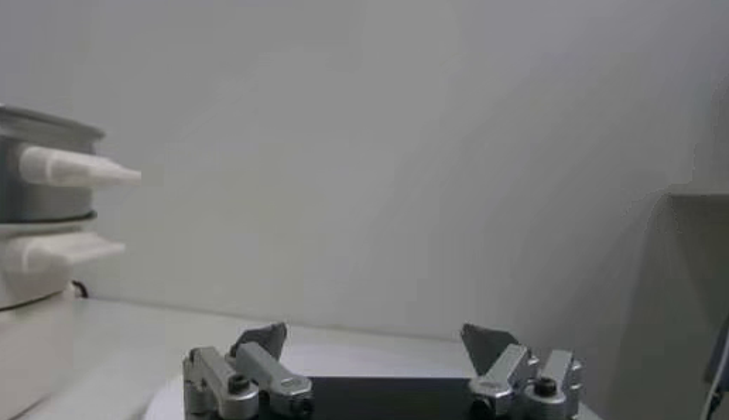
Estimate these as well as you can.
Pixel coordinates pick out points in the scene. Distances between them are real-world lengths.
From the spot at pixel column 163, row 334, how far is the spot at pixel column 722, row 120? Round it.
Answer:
84 centimeters
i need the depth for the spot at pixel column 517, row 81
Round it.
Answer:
67 centimeters
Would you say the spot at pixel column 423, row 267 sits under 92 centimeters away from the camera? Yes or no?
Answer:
Yes
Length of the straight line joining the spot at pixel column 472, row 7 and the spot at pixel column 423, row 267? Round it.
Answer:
37 centimeters
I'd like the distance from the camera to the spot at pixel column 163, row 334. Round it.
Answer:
55 centimeters
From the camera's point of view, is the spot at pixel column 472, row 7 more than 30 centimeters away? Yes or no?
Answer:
Yes
